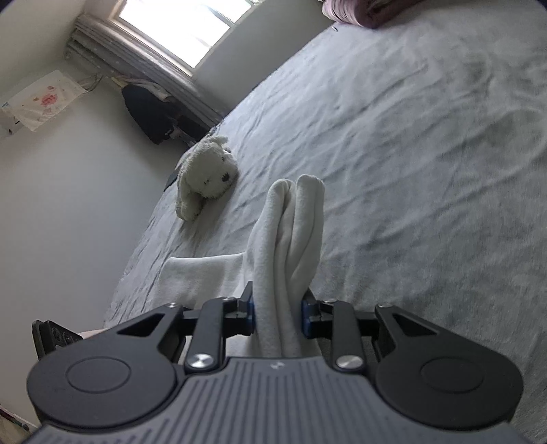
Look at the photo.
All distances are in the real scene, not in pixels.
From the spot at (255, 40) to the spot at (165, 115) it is 1.12 meters.
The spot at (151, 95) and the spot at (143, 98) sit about 0.08 meters from each other.
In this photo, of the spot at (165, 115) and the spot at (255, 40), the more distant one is the spot at (165, 115).
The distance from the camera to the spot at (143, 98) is 2.04 meters.
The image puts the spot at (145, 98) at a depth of 2.04 meters.
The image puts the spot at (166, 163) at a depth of 2.35 meters.
